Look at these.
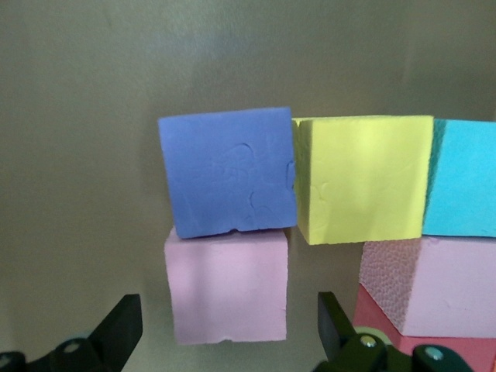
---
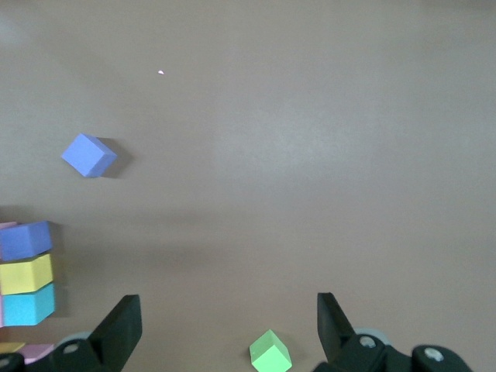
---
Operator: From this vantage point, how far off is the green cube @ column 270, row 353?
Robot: 59.6 centimetres.
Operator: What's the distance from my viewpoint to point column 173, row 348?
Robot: 64.9 centimetres.
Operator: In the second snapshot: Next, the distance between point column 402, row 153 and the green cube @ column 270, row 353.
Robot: 49.7 centimetres.
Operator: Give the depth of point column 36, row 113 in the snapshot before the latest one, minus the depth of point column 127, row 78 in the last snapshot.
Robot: -42.4 centimetres.
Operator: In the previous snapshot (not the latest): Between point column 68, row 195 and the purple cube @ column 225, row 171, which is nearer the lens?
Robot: The purple cube @ column 225, row 171.
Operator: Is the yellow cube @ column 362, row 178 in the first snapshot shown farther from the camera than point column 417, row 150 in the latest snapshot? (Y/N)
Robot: N.
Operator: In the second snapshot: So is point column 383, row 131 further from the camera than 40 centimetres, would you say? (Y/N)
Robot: Y.
